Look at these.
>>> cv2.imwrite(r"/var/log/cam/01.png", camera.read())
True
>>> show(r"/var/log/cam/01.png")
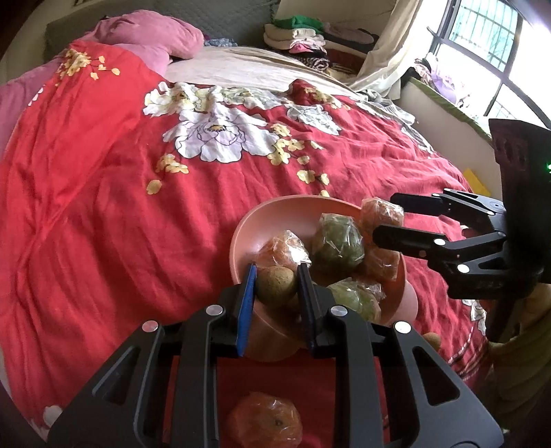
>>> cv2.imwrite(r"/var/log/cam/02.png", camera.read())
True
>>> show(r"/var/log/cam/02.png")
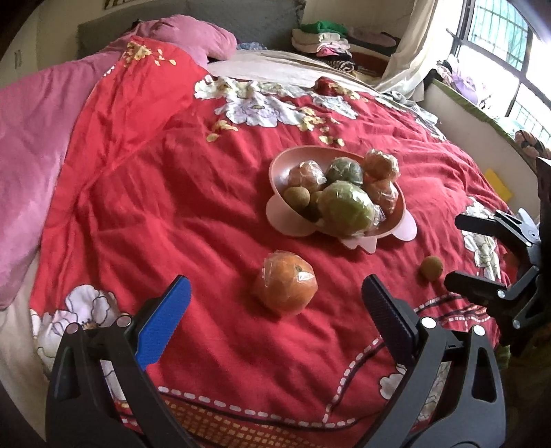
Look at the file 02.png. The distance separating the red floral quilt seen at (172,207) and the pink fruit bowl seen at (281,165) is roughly 117 mm.
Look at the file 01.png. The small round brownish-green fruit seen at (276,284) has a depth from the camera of 108 mm.
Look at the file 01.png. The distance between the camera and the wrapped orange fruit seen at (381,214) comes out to 148 mm.
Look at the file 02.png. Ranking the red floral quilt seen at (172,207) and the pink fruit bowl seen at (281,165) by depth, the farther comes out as the pink fruit bowl.
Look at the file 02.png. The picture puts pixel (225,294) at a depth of 131 mm.
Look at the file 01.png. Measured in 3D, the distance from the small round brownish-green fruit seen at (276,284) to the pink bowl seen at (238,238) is 53 mm.
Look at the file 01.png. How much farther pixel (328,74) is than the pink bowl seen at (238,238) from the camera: 1140 mm.
